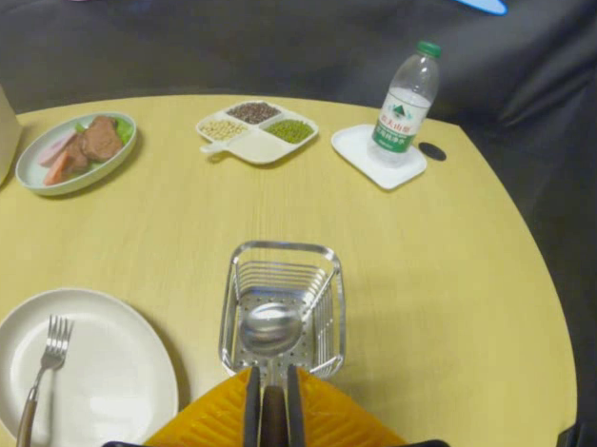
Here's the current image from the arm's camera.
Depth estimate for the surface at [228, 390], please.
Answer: 10.8 cm.
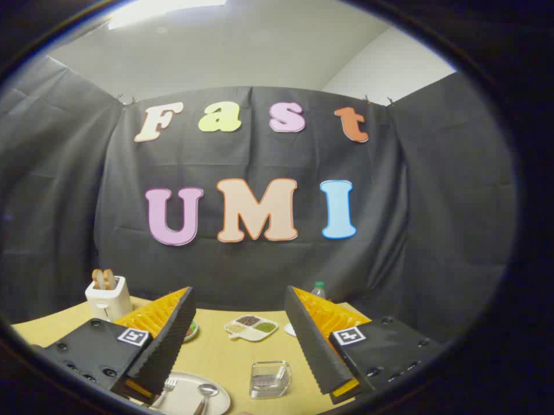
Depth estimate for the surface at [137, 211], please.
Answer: 73.4 cm.
